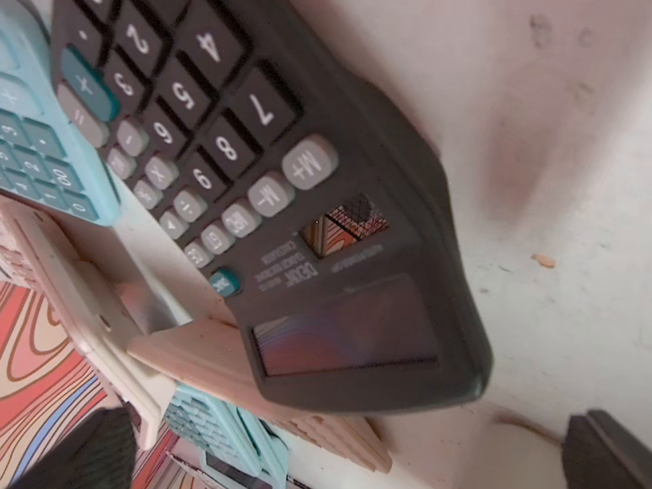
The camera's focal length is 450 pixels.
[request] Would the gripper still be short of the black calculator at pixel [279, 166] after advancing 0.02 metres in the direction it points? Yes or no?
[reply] yes
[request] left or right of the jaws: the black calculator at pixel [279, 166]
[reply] left
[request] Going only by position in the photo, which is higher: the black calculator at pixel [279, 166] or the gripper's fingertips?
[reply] the black calculator at pixel [279, 166]
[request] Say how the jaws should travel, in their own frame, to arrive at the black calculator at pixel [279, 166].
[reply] 0.022 metres left, then 0.038 metres up, then 0.046 metres forward
